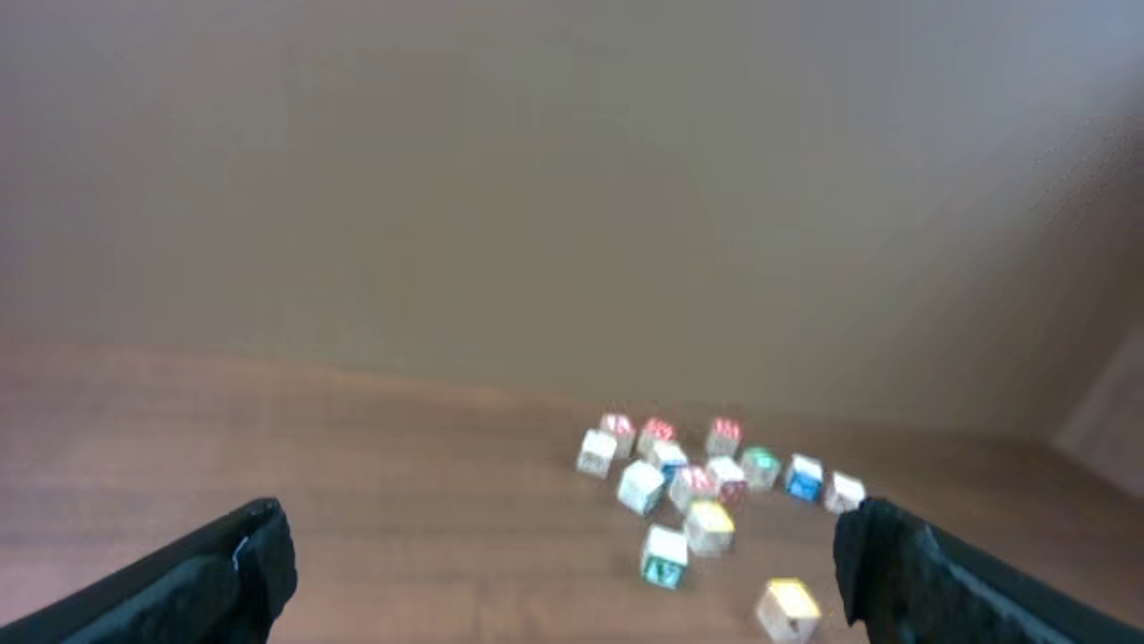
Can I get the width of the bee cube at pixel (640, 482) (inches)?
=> That'd be about 1.5 inches.
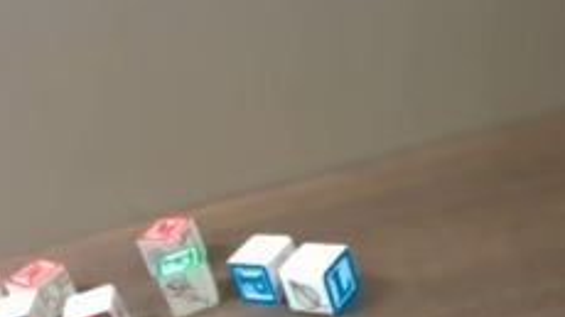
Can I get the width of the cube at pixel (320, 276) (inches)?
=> That'd be about 1.7 inches.
